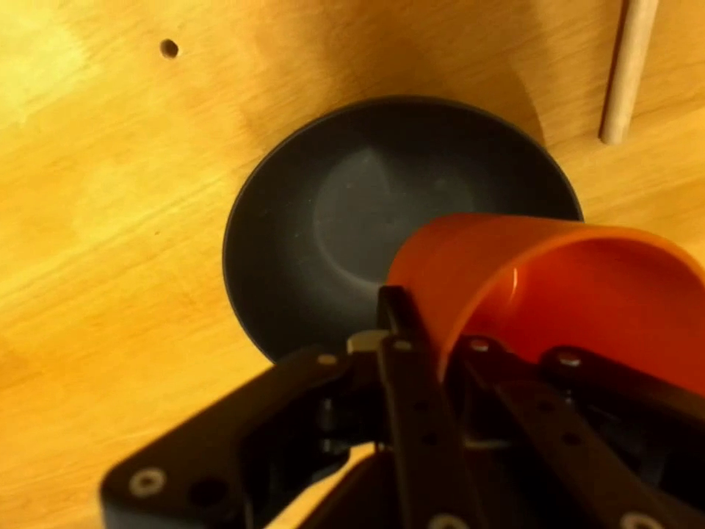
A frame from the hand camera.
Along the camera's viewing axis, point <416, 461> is 8.2 centimetres out.
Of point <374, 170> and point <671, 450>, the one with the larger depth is point <374, 170>.
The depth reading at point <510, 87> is 28.0 centimetres.
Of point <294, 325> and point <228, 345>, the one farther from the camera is point <228, 345>.
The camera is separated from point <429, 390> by 10.3 centimetres.
